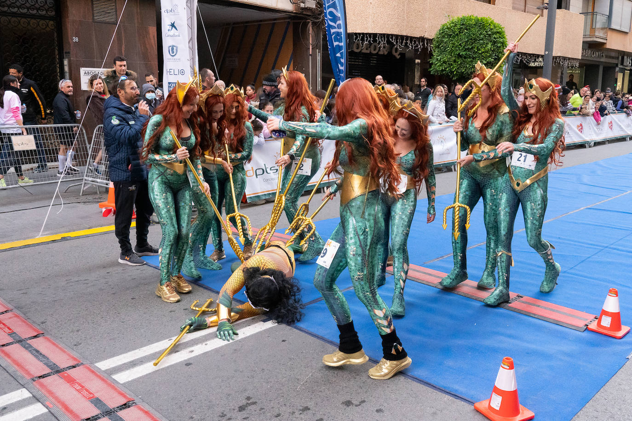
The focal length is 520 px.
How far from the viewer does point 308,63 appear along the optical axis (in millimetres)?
15898

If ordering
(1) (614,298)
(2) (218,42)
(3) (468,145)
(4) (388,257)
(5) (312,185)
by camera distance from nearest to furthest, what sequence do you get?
(1) (614,298)
(3) (468,145)
(4) (388,257)
(5) (312,185)
(2) (218,42)

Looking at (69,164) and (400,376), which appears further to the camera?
(69,164)

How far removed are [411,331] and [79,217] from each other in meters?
5.64

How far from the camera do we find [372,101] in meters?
3.22

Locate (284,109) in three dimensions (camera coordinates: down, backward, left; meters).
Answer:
(-1.11, -5.74, 0.35)

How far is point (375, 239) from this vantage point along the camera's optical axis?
133 inches

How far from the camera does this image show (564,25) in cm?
2516

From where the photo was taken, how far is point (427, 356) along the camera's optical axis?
3699mm

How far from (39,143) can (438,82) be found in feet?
58.6

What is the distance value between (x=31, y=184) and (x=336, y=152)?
730cm

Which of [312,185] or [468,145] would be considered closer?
[468,145]

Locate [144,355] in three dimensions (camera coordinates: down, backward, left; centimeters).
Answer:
(103, -373, 122)

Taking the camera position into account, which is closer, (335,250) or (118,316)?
(335,250)

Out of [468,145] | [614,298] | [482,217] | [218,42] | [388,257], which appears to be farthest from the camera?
[218,42]

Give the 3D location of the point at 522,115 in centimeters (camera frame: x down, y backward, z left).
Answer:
(-85, -472, -186)

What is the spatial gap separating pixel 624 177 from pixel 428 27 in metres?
9.85

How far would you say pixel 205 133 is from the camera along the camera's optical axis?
5.23 meters

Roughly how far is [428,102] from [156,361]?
1024 cm

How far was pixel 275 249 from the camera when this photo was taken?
4.62 meters

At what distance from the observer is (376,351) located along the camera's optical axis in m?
3.77

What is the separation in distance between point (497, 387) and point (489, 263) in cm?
228

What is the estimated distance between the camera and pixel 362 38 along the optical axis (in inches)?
733
